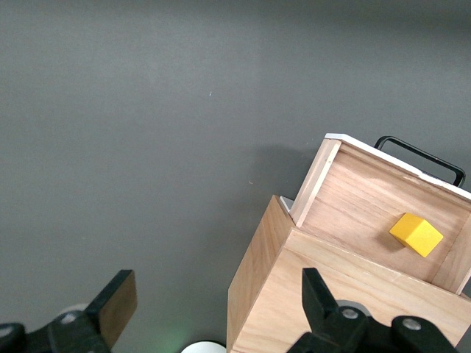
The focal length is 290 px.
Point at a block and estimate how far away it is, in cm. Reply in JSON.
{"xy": [413, 231], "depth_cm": 47.5}
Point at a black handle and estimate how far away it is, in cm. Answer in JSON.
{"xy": [460, 173], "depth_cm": 48.4}
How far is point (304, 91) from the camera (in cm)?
59.2
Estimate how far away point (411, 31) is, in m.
0.57
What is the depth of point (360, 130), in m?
0.61
